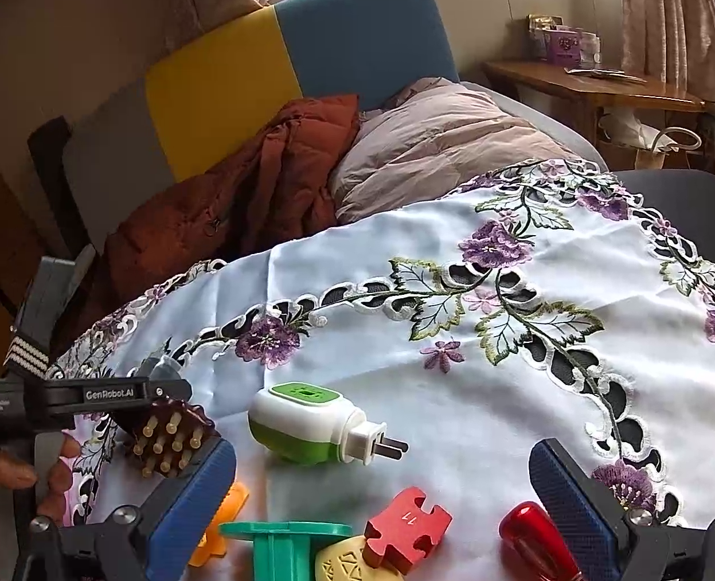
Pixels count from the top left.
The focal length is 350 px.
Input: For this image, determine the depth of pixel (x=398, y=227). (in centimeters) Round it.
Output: 35 centimeters
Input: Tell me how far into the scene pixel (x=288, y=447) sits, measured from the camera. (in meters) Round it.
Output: 0.17 meters
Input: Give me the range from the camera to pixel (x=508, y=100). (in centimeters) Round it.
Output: 63 centimeters
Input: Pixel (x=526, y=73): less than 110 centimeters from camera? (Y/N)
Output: Y
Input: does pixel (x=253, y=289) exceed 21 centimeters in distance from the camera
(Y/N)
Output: Y
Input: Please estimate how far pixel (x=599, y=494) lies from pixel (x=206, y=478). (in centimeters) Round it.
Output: 11 centimeters
